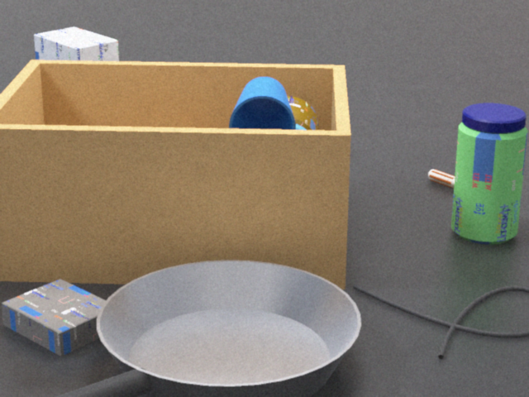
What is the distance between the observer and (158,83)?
1357 millimetres

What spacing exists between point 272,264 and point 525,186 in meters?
0.470

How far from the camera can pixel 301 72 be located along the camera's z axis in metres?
1.345

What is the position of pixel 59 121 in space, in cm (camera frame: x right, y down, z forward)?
(-25.2, -9.4, 138.1)

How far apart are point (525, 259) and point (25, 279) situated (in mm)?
546

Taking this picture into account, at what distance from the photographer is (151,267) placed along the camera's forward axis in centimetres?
117.7

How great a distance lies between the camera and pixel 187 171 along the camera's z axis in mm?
1134

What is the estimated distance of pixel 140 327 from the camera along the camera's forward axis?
107.8 cm

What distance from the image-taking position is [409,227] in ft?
4.354

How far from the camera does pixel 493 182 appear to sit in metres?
1.250

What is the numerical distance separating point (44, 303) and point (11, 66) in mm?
969

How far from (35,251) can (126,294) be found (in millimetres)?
150

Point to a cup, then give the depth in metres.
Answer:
(263,107), 1.266 metres

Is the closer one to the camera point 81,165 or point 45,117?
point 81,165

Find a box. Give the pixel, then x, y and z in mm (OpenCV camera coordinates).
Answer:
[54,316], at (-198, 111, 1064)

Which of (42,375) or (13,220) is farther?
(13,220)

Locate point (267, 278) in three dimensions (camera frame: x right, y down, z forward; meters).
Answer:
(0.003, 0.080, 1.126)

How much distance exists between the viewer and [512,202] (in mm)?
1266

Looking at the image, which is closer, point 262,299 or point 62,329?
point 62,329
